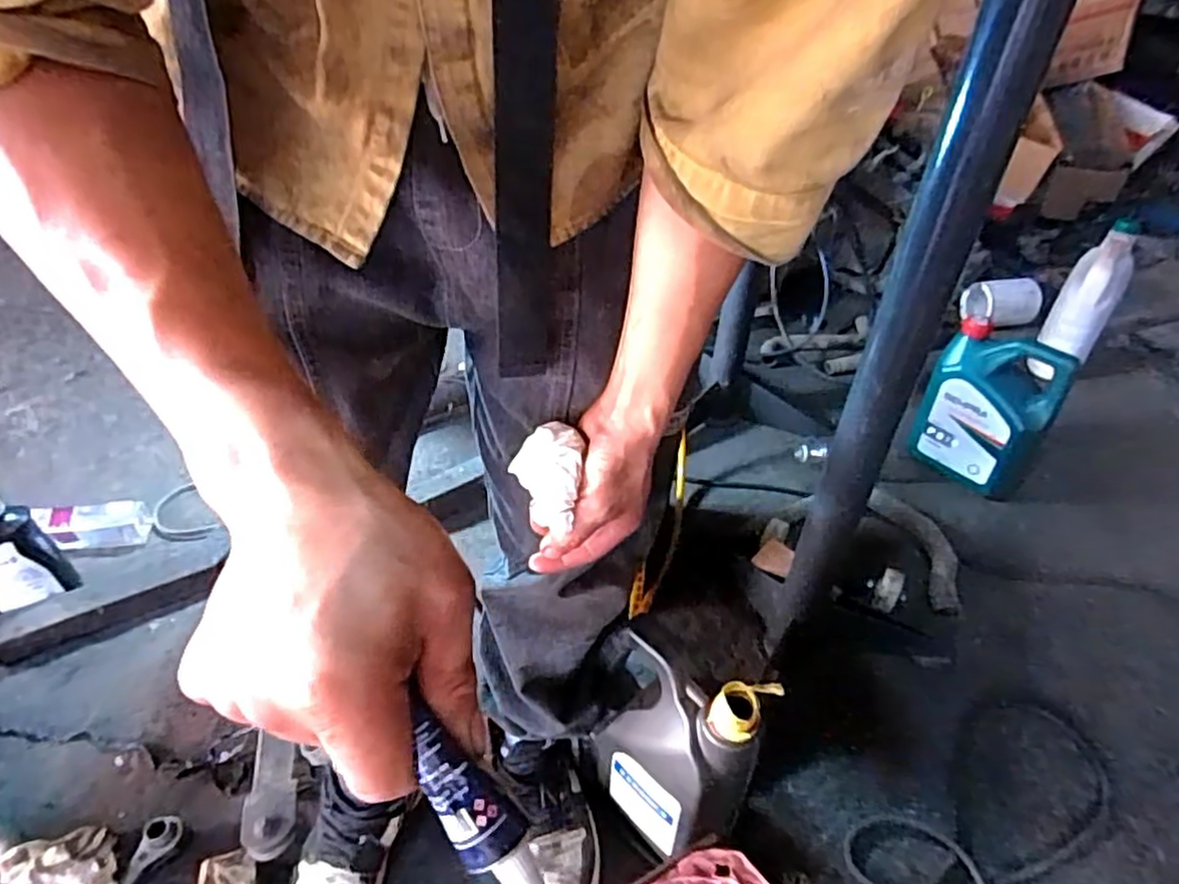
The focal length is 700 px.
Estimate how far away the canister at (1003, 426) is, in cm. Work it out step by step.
Endpoints: (1029, 338), (954, 481)
Physical span ≈ 30.3 cm
Span in the image = √((1029 - 954)² + (481 - 338)²) = 161 px
Distance = focal length × physical span / span in the image = 700 × 30.3 / 161 = 131.7 cm
